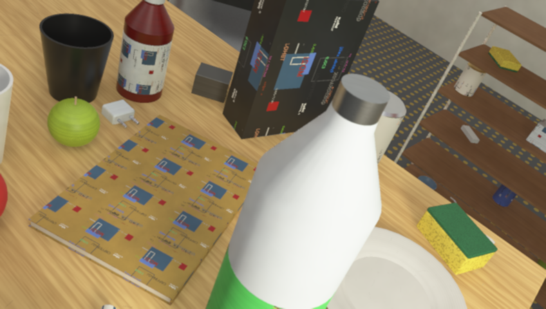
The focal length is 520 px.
Query: How far is the plug at x=118, y=112 from where the picture was taken?
Result: The distance between the lens and the plug at x=118, y=112 is 69.3 cm.
Query: How much distance separates the camera from the book at x=151, y=206?
Result: The range from the camera to the book at x=151, y=206 is 59.0 cm.
Query: I need to know which is nearer the camera, the bottle at x=307, y=208 or the spot at x=87, y=181.
Result: Of the two, the bottle at x=307, y=208 and the spot at x=87, y=181, the one nearest the camera is the bottle at x=307, y=208.
Query: Give me the depth of the cup at x=74, y=62.
Result: Along the camera's viewing axis, the cup at x=74, y=62 is 65.3 cm out.
Query: distance from camera to the spot at x=125, y=234?
Result: The camera sees the spot at x=125, y=234 at a depth of 55.0 cm.
Query: Could you estimate how far the spot at x=474, y=158 is from the camera?
Result: From the viewpoint of this photo, the spot at x=474, y=158 is 188.8 cm away.
Query: How far does the camera sit from the spot at x=127, y=146?
Result: The distance between the camera and the spot at x=127, y=146 comes out to 65.6 cm.
